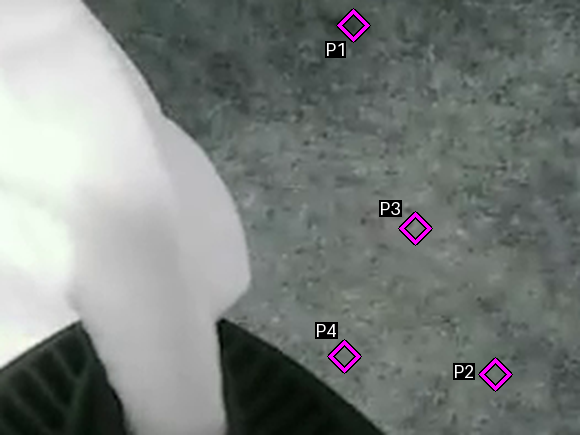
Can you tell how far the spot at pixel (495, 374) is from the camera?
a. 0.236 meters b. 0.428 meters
a.
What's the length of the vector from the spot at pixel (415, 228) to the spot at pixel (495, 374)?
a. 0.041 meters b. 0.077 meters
a.
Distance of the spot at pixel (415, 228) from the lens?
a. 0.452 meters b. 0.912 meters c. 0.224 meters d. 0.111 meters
c.
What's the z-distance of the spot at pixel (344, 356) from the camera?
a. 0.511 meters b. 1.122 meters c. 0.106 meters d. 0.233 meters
d.
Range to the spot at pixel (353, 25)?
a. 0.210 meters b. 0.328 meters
a.
